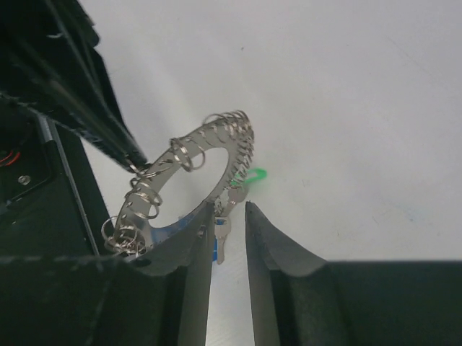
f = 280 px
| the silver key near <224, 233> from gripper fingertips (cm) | 17.1 |
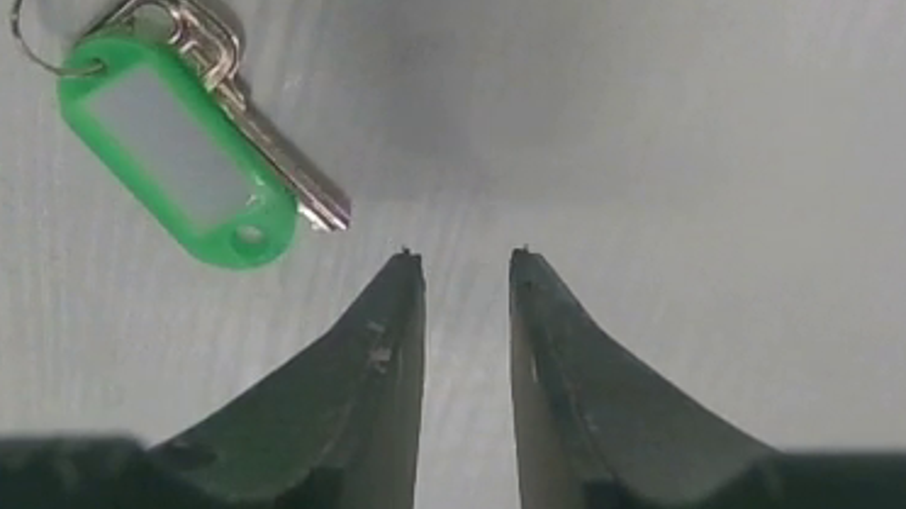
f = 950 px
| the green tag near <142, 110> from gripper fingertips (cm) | 5.9 |
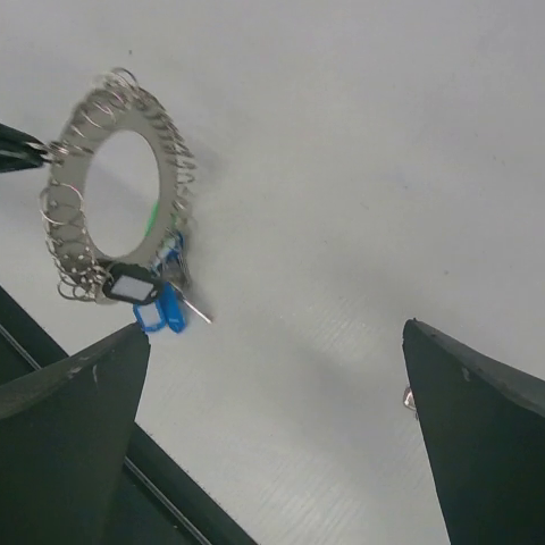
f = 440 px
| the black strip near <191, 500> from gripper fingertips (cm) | 28.6 |
